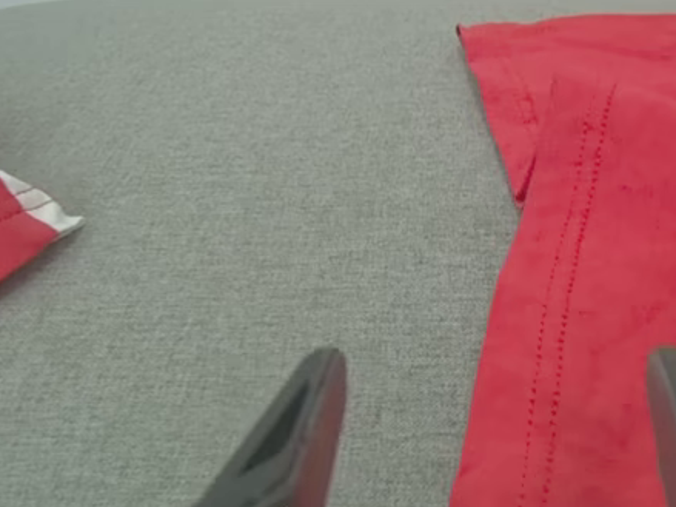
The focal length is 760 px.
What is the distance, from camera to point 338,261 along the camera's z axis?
0.738 feet

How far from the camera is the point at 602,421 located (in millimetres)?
151

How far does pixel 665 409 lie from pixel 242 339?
0.137 metres

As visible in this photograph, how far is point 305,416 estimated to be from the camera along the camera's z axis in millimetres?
96

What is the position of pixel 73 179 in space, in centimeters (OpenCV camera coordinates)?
(-8.9, -2.4, 28.2)

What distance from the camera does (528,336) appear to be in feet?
0.559

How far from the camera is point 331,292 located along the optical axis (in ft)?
0.706

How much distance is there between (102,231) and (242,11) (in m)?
0.199

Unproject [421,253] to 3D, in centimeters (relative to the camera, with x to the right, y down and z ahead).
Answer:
(2.5, 0.0, 22.2)

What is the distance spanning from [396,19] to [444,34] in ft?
0.111

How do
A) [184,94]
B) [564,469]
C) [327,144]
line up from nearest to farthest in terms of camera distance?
[564,469] < [327,144] < [184,94]

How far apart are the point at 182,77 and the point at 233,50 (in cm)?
3.4

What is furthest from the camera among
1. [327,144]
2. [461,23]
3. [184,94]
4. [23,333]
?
[461,23]

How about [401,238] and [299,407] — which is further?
[401,238]

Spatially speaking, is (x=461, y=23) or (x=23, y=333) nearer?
(x=23, y=333)

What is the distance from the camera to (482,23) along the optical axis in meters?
0.365

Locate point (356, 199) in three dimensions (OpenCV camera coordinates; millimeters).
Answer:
(7, -17, 246)

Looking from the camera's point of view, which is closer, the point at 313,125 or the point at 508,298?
the point at 508,298

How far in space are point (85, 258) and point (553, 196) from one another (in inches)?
5.60

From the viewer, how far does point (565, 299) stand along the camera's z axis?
175 mm

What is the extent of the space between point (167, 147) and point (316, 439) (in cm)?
21.5

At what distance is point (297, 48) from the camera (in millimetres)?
356

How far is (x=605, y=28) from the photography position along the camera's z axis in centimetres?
31.4
